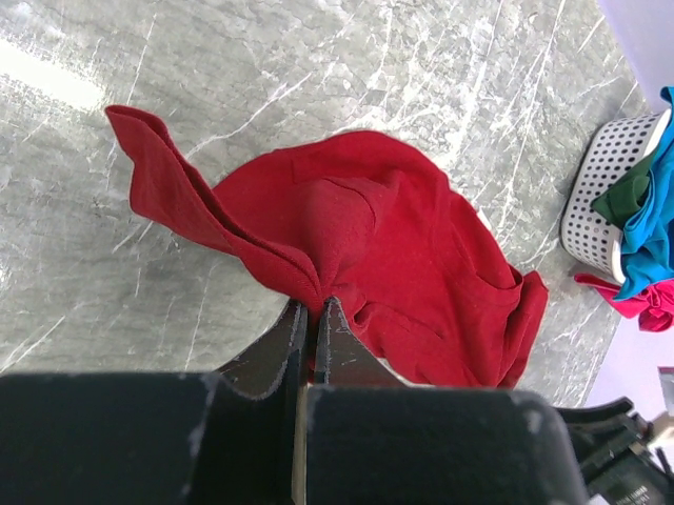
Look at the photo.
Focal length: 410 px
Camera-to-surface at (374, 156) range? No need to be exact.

35 cm

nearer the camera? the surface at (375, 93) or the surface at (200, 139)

The surface at (200, 139)

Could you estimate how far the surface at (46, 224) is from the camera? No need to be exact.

24 cm

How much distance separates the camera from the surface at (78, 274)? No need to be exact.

25 cm

